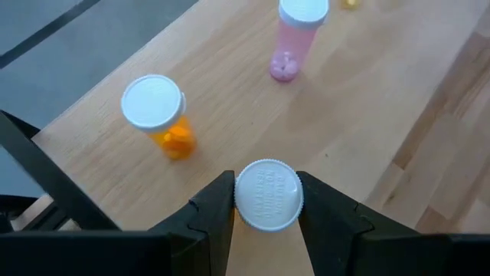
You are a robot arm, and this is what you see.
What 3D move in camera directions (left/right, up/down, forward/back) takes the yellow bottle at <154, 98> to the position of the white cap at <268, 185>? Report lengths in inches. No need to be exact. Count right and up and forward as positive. [+2, -1, -1]
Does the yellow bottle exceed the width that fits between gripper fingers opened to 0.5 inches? Yes
